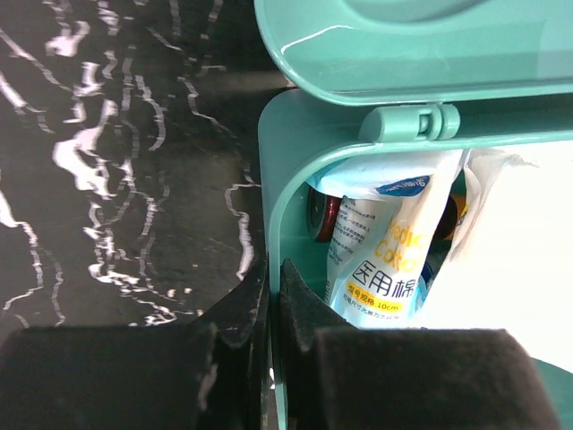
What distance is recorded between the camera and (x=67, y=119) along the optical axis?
0.618 feet

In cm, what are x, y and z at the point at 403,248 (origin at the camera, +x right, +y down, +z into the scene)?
(5.0, 1.3, 14.3)

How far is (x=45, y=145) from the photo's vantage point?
0.193 m

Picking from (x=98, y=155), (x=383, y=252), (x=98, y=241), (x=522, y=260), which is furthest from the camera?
(x=98, y=241)

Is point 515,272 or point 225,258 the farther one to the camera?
point 225,258

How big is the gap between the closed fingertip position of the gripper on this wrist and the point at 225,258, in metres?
0.101

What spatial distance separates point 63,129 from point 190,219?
3.41 inches

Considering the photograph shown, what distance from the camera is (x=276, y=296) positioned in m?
0.114

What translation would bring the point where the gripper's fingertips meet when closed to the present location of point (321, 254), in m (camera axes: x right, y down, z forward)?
(0.027, 0.004, 0.064)

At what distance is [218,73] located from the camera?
188 mm

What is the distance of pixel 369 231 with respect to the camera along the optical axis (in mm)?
156

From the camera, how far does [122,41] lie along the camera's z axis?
17.5cm

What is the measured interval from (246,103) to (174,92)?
0.040m

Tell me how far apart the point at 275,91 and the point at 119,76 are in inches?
3.25

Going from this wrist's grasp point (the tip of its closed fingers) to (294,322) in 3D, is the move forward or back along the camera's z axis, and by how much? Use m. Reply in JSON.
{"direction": "back", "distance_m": 0.069}

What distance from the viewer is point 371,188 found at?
145mm

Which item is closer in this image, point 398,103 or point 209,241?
point 398,103

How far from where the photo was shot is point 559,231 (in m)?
0.168

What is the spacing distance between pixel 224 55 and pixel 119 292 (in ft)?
0.565

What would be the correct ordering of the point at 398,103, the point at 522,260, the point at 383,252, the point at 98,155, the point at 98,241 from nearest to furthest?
the point at 398,103 < the point at 383,252 < the point at 522,260 < the point at 98,155 < the point at 98,241

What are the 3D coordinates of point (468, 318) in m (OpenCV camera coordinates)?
(0.102, 0.054, 0.188)

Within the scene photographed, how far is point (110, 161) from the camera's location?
7.95 inches

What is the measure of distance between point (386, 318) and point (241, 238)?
4.51 inches

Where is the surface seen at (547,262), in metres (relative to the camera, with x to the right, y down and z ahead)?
(0.135, 0.023, 0.175)

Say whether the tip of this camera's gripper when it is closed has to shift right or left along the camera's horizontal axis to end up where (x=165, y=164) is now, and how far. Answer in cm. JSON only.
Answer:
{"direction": "left", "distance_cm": 6.6}

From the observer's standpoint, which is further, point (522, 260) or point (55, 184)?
point (55, 184)
